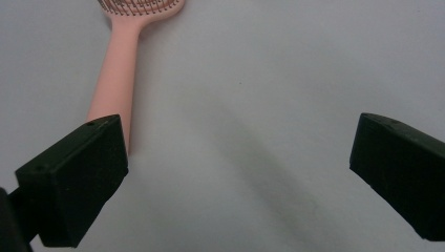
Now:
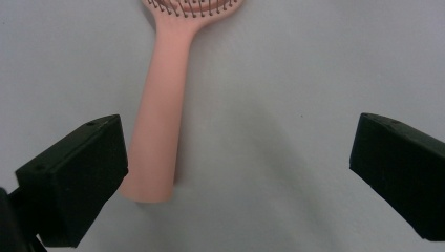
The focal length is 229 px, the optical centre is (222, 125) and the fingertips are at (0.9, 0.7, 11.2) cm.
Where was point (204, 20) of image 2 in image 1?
[149, 17]
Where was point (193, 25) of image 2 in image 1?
[140, 21]
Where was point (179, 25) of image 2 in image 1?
[129, 21]
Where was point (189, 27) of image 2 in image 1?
[137, 22]
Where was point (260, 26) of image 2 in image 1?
[198, 22]
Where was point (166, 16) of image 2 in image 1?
[119, 16]
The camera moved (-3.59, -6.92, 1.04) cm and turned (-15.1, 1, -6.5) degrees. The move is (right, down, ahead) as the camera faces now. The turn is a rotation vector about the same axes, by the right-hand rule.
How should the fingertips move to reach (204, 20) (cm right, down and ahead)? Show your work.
In image 1: (149, 17)
Lens distortion: small
With the camera's turn undone = (149, 17) rotated by (15.1, -1, 6.5) degrees = (149, -81)
Shift in y = -81 - 20 = -101 px
Pixels from centre = -81 - 125 = -206 px
Depth = (focal length * move down - pixels from centre * move ahead) / shift = (229 * (-6.92) - (-206) * 1.04) / (-101) = (-1584.68 - (-214.24)) / (-101) = -1370.44 / (-101) = 13.6 cm
Right of the camera = (x - centre x) * depth / focal length = (204 - 222) * 13.6 / 229 = -1.1 cm
Down from the camera = (y - centre y) * depth / focal length = (20 - 125) * 13.6 / 229 = -6.2 cm
Offset = (right, down, depth) - fingertips = (-1.1, -6.2, 13.6) - (0.9, 0.7, 11.2) = (-2.0, -6.9, 2.4) cm
If I closed now, would that point be between the fingertips? no
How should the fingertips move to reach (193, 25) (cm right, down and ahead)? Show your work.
In image 1: (140, 21)
Lens distortion: small
With the camera's turn undone = (140, 21) rotated by (15.1, -1, 6.5) degrees = (138, -76)
Shift in y = -76 - 25 = -101 px
Pixels from centre = -76 - 125 = -201 px
Depth = (focal length * move down - pixels from centre * move ahead) / shift = (229 * (-6.92) - (-201) * 1.04) / (-101) = (-1584.68 - (-209.04)) / (-101) = -1375.64 / (-101) = 13.6 cm
Right of the camera = (x - centre x) * depth / focal length = (193 - 222) * 13.6 / 229 = -1.7 cm
Down from the camera = (y - centre y) * depth / focal length = (25 - 125) * 13.6 / 229 = -5.9 cm
Offset = (right, down, depth) - fingertips = (-1.7, -5.9, 13.6) - (0.9, 0.7, 11.2) = (-2.6, -6.6, 2.4) cm
If I closed now, would that point be between the fingertips? no
